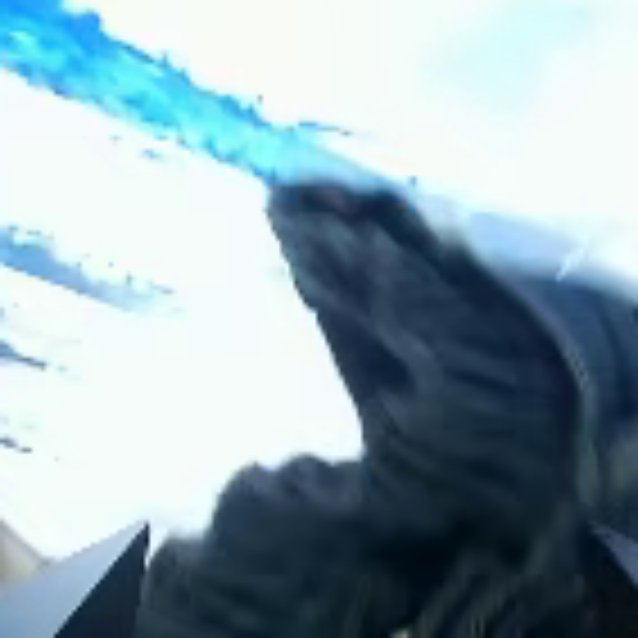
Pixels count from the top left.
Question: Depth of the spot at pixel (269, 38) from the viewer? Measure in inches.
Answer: Roughly 10.4 in from the viewpoint.

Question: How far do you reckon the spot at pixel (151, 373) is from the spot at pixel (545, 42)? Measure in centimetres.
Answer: The distance is about 13.5 cm.

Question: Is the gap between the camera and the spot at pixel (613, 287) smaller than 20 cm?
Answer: Nope

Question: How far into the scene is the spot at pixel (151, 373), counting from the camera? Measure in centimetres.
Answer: Approximately 28.9 cm.

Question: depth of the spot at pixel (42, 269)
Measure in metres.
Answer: Around 0.268 m.

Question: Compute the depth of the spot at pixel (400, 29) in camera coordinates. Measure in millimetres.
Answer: I'd estimate 273 mm.

